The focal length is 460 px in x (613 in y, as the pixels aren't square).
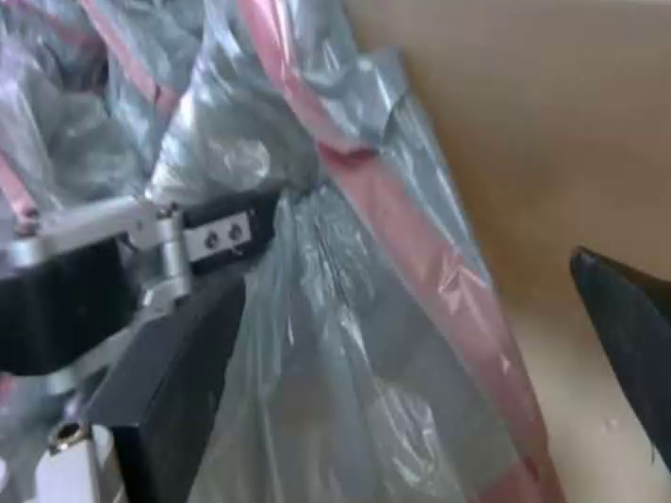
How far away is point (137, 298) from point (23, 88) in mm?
658

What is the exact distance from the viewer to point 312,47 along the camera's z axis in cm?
15.8

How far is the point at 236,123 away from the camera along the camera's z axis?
0.617 feet

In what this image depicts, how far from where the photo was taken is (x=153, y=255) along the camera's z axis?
17.1cm

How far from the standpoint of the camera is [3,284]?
13.9cm

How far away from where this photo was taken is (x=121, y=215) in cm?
16.4

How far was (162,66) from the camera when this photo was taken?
694mm

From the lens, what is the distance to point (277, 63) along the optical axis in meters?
0.16

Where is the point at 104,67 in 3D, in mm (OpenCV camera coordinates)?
(-432, -261, 887)

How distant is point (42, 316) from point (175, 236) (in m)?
0.05

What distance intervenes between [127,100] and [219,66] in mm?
706

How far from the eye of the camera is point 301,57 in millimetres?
158

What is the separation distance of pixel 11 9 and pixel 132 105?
0.805ft

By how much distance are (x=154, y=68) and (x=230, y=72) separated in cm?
58.3

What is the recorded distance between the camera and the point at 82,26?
84.5cm

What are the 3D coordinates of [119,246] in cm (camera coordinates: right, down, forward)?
(-7.3, -0.1, 16.1)

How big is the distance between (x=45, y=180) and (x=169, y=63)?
207mm

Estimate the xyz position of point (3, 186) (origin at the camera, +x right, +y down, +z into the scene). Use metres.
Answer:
(-0.444, -0.066, 0.648)
